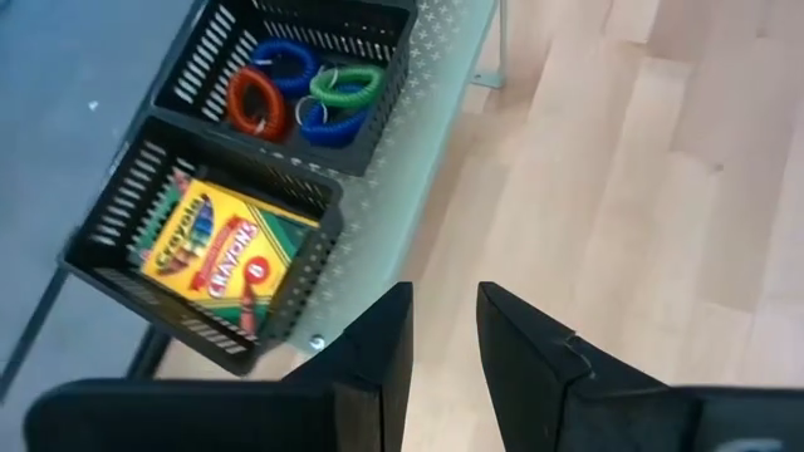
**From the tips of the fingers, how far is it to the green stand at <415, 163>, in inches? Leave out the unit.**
6.9

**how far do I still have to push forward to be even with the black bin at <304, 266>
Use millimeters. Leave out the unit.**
112

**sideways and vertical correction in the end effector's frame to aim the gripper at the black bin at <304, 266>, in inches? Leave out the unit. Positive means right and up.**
(-2.7, -1.7)

